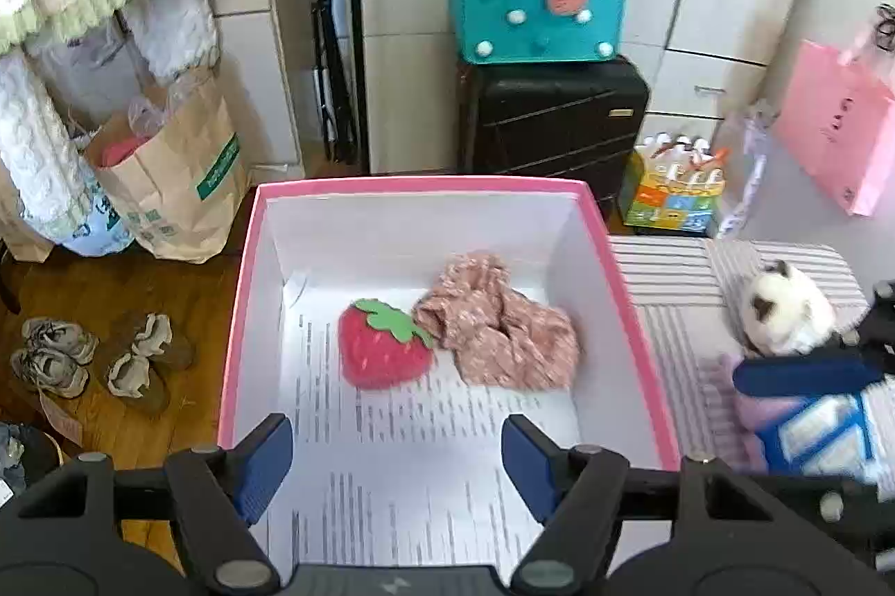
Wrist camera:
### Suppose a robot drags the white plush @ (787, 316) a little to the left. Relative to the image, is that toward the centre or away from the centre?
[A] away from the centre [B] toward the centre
B

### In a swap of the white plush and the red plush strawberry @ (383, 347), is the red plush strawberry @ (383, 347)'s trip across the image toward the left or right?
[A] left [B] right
B

